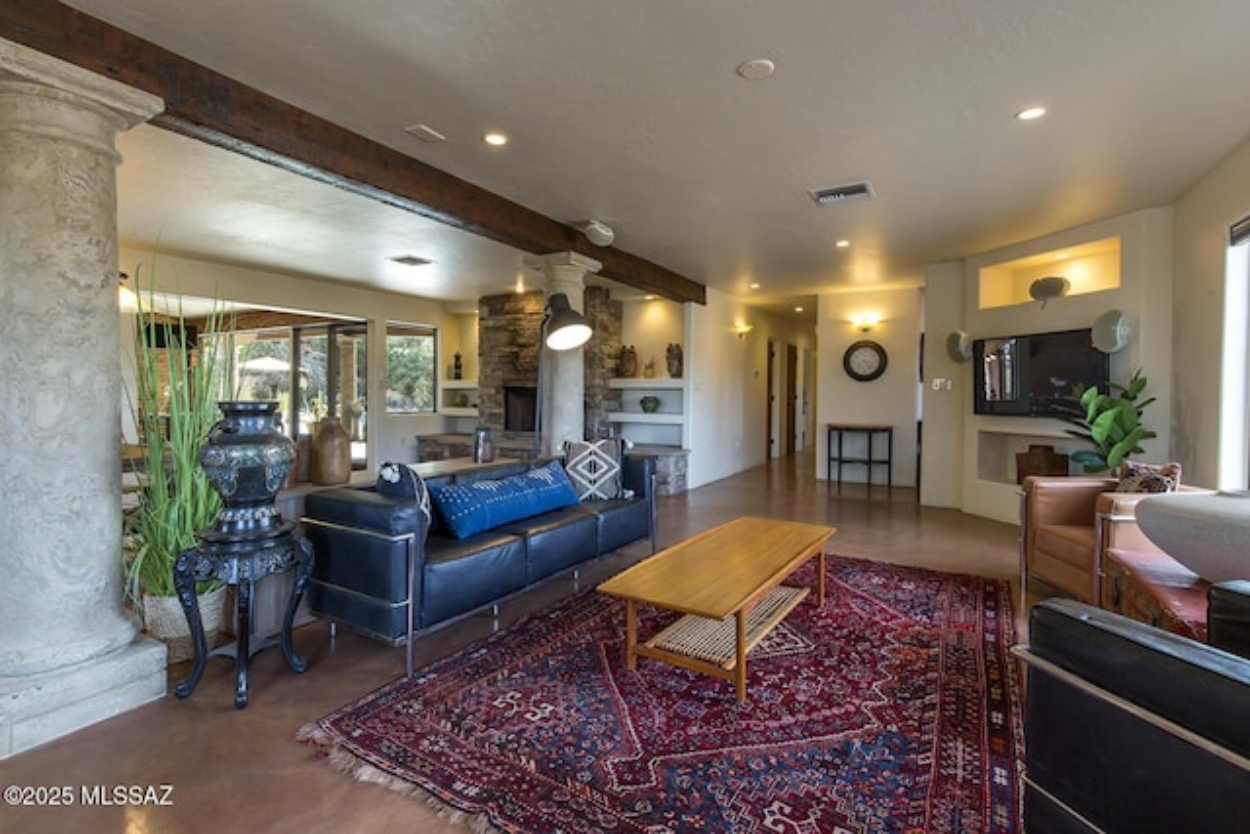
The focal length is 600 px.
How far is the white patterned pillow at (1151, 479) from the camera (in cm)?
321.3
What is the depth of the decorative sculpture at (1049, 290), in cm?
506.2
